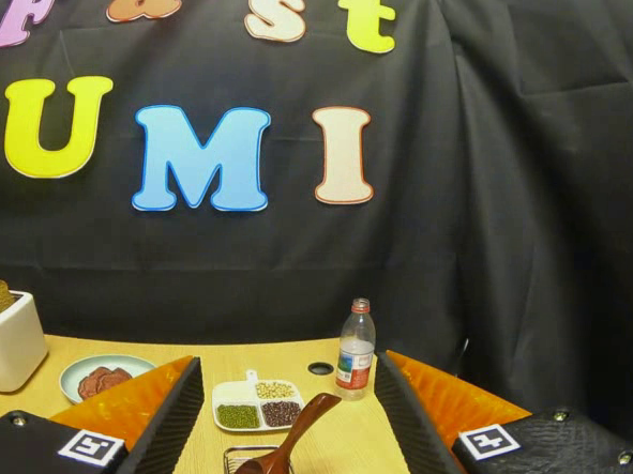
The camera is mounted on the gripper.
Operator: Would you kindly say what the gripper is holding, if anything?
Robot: Nothing, as far as can be seen.
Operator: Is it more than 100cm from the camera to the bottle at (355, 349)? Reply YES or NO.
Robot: NO
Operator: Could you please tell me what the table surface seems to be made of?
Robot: The table surface seems to be made of light-coloured wood.
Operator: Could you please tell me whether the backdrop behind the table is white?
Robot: No, it's black.
